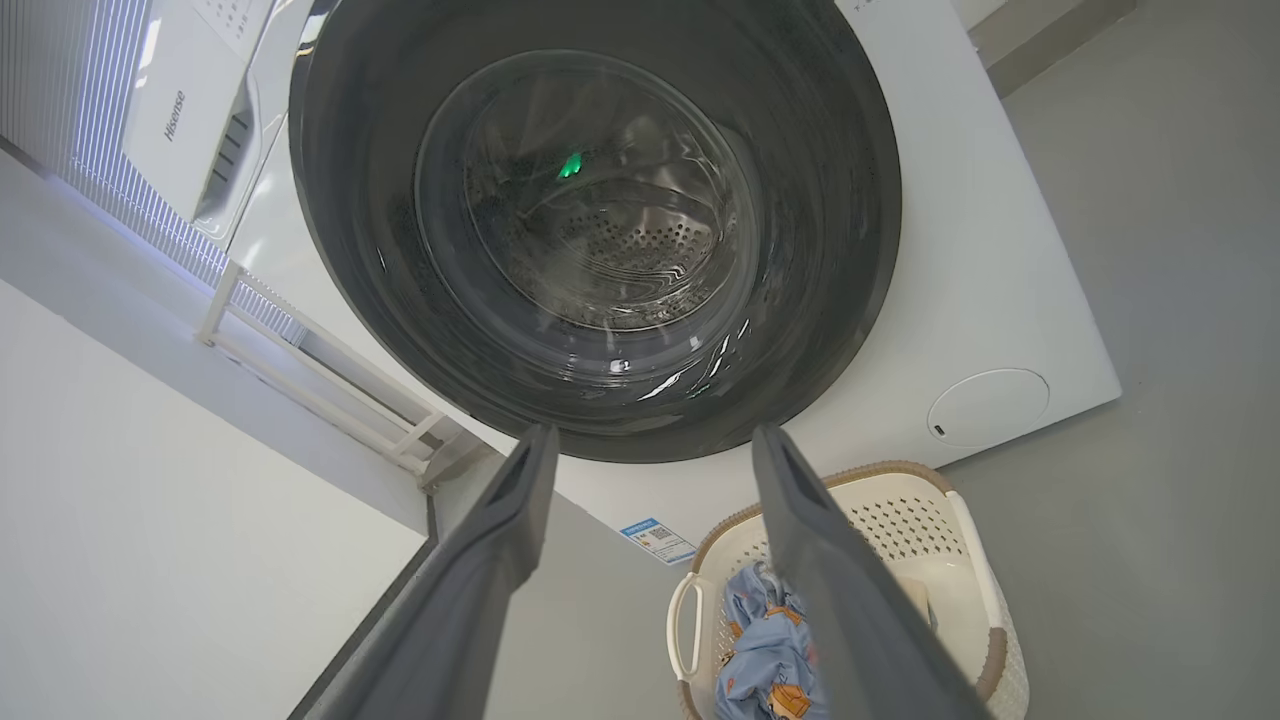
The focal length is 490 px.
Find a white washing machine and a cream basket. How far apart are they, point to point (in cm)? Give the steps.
White washing machine: pixel (660, 221), depth ≈ 42.4 cm
Cream basket: pixel (900, 501), depth ≈ 44.7 cm
Offset across the image ≈ 33.3 cm
Depth offset = 44.7 - 42.4 = 2.3 cm
Straight-line distance = √(offset across the image² + depth offset²) = √(33.3² + 2.3²) = 33.4 cm
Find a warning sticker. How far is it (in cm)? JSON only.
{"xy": [651, 533], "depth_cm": 66.2}
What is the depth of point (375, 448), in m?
1.826
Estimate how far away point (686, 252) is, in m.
0.436
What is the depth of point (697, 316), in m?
0.452
